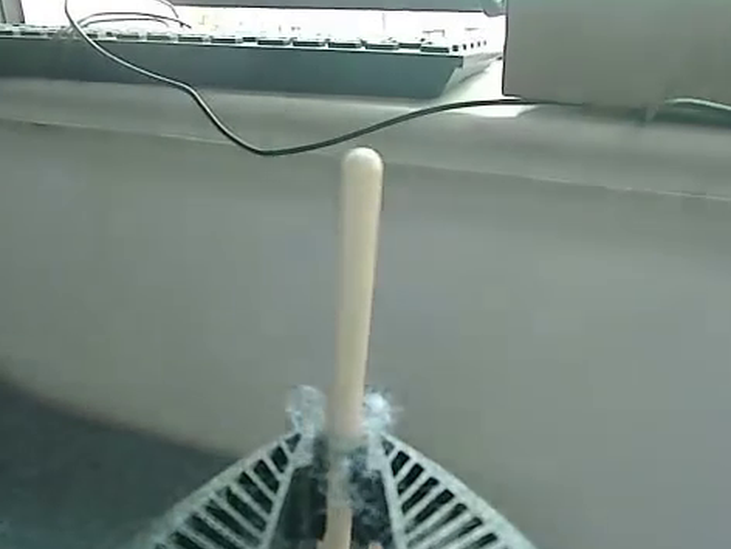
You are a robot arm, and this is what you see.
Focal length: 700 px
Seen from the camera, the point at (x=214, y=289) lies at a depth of 46.7cm.
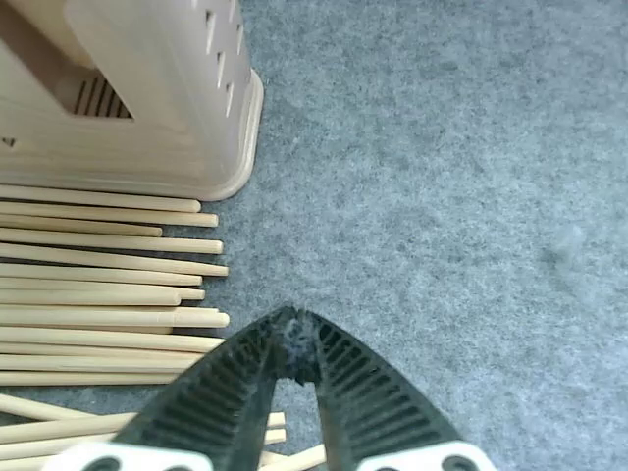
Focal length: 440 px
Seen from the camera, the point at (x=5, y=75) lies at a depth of 12.4cm.
